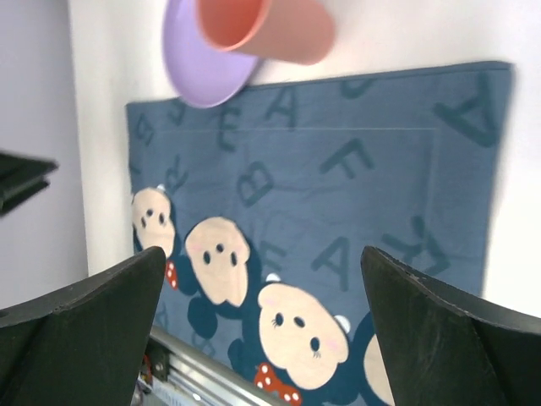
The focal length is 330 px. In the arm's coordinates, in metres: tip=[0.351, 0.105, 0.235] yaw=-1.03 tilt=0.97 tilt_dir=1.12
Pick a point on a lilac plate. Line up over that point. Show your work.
Lilac plate: pixel (207, 76)
Going straight down, the gripper lands at: (404, 208)
Gap right in the image ≈ -0.280 m
Gap up in the image ≈ 0.168 m
Image right, in the arm's axes = (cos(yaw), sin(yaw)) = (cos(-1.03), sin(-1.03)) = (0.515, -0.857)
Image up, in the arm's axes = (-sin(yaw), cos(yaw)) = (0.857, 0.515)
Move = gap right × image right + gap up × image up = -0.280 × (0.515, -0.857) + 0.168 × (0.857, 0.515) = (0.000, 0.326) m
New position = tip + move = (0.351, 0.105) + (0.000, 0.326) = (0.351, 0.431) m
Length of the move = √(0.000² + 0.326²) = 0.326 m
Lined up already (within 0.02 m)? 0.326 ≥ 0.02, so no
